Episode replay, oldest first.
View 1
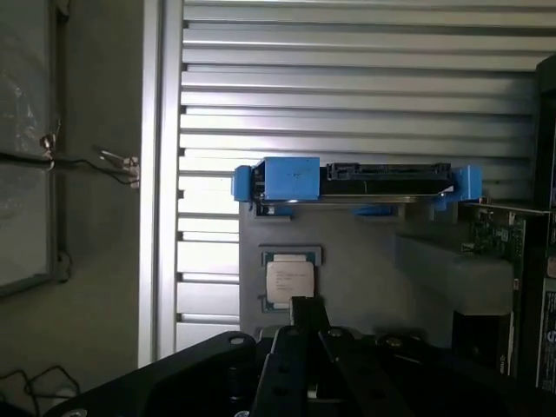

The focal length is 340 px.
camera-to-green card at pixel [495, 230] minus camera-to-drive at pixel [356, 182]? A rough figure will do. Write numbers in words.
Eighty-nine millimetres
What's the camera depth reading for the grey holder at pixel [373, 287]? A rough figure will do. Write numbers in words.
Three hundred seventeen millimetres
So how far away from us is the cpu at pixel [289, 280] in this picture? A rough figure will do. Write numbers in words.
Three hundred five millimetres
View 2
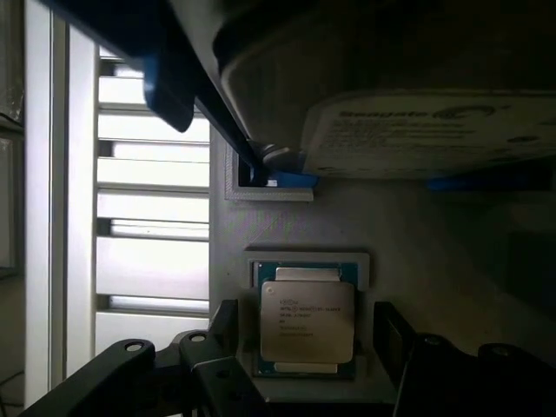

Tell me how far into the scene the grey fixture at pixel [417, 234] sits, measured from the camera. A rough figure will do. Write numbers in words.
One hundred sixty-three millimetres
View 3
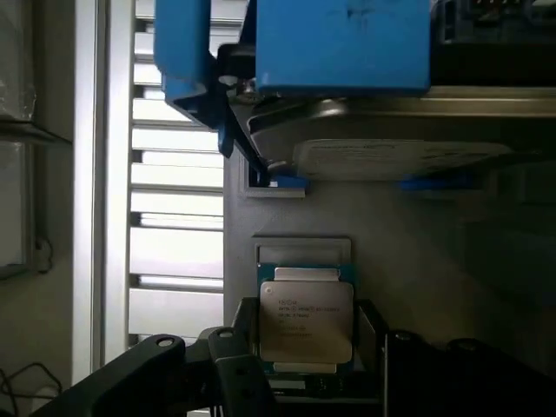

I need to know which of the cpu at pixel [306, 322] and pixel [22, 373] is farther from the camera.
Pixel [22, 373]
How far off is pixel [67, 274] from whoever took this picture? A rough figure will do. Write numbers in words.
One thousand sixty-seven millimetres
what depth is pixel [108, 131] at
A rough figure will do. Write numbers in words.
Two hundred fifteen millimetres
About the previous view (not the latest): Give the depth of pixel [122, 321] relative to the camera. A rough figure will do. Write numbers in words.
One hundred seventy-seven millimetres
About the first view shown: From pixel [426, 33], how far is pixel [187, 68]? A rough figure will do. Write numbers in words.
Two hundred twenty-seven millimetres
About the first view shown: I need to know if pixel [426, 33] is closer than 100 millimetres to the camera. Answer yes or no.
No
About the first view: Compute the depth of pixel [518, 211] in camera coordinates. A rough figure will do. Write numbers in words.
Two hundred twenty-two millimetres
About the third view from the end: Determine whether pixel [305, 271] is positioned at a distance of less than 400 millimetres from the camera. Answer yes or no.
Yes
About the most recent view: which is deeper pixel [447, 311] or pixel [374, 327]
Pixel [447, 311]
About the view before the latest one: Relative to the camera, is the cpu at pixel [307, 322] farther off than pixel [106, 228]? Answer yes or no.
No
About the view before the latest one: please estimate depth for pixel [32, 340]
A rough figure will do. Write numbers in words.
One hundred seventy-seven millimetres
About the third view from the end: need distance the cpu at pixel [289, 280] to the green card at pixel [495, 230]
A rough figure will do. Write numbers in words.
One hundred sixty-eight millimetres
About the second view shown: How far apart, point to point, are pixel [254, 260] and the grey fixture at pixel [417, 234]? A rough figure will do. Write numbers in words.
Seventy-eight millimetres
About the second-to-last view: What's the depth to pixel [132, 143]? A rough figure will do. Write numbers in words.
One hundred seventy-three millimetres
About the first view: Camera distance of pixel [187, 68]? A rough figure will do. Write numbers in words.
Three hundred twenty-five millimetres
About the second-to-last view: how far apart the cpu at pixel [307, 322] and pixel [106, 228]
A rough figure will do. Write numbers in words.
One hundred thirteen millimetres
